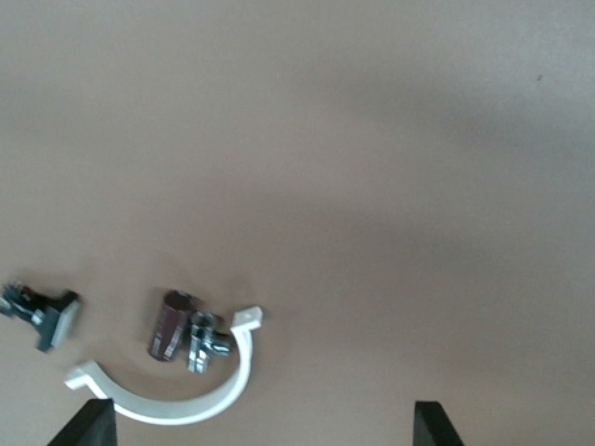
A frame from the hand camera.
(1) Tell me the distance from the viewpoint to the point at x=15, y=110. I need it in metres. Reply in plain English.
Solution: The z-distance from the camera to the point at x=15, y=110 is 0.390 meters.
(2) Let me know the depth of the point at x=375, y=180. I need it in metres. Reply in plain English.
Solution: In camera coordinates, the point at x=375, y=180 has a depth of 0.426 meters.
(3) What's nearer the camera in this picture, the point at x=244, y=324 or the point at x=253, y=44? Reply in plain English.
Solution: Of the point at x=244, y=324 and the point at x=253, y=44, the lower depth value goes to the point at x=253, y=44.
(4) Give me the depth of the point at x=296, y=171. I need it in metres. Reply in plain English.
Solution: The point at x=296, y=171 sits 0.420 meters from the camera.
(5) Looking at this photo, what's the depth of the point at x=213, y=327, in metres? Reply in plain English.
Solution: The z-distance from the camera to the point at x=213, y=327 is 0.468 meters.
(6) From the viewpoint of this shot, is the point at x=476, y=236 under 0.2 meters away?
Solution: no
(7) How much is the distance from the point at x=476, y=236 to the point at x=253, y=44, in metres? Reply in plain English.
Solution: Going straight from the point at x=476, y=236 to the point at x=253, y=44 covers 0.252 meters.
